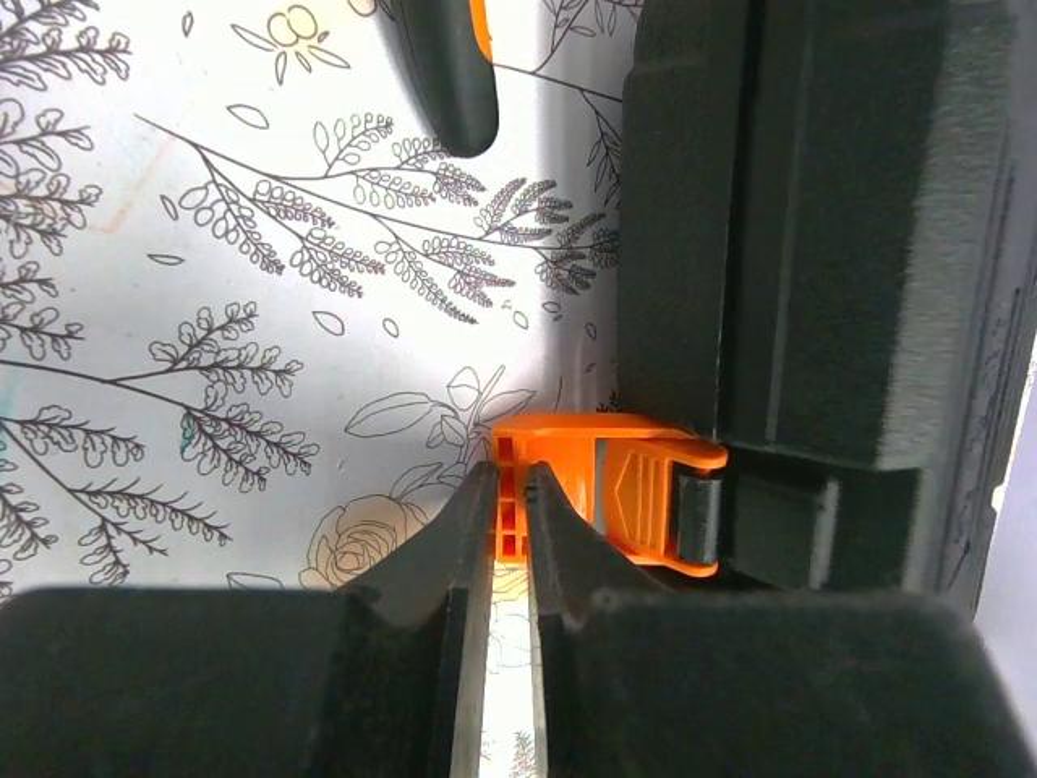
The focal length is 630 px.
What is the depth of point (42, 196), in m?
0.09
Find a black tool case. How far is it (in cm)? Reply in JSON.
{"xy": [830, 203], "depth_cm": 10.6}
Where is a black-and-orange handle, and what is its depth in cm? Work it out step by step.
Position in the image: (444, 33)
Edge pixels: (412, 82), (492, 68)
Size in pixels = √((492 − 412)² + (82 − 68)²) = 81 px
Real size ≈ 1.5 cm
Distance = focal length × real size ÷ size in pixels = 630 × 1.5 ÷ 81 = 11.7 cm
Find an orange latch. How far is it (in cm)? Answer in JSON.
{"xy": [642, 449], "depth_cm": 14.2}
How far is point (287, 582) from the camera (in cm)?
12.3
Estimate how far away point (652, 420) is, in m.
0.14
